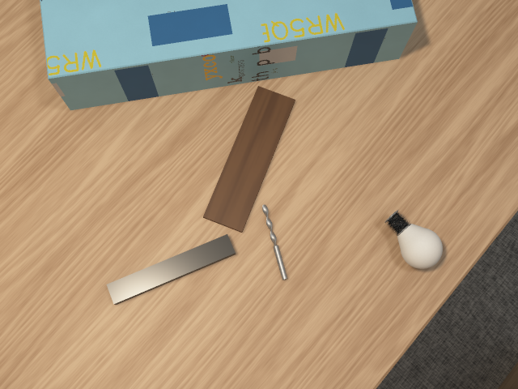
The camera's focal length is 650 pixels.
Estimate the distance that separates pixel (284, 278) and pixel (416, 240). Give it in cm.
9.6
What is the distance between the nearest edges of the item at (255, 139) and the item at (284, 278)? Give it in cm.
0.6
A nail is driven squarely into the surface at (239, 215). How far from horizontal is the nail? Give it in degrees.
90
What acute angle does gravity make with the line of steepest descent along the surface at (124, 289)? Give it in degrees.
90
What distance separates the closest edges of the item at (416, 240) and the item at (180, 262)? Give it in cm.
10.9
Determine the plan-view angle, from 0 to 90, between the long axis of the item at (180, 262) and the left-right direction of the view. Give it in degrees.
23
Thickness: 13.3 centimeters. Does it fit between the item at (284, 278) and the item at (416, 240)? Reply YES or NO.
NO
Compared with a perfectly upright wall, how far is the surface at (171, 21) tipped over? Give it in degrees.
90
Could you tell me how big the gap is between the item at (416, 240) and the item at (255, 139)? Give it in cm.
9.4
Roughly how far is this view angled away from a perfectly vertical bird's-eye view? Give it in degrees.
14
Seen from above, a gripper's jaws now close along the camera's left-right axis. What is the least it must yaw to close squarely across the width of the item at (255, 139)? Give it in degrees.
18
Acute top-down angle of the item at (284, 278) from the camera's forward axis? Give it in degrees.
19
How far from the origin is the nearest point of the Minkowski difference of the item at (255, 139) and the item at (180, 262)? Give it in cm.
0.6
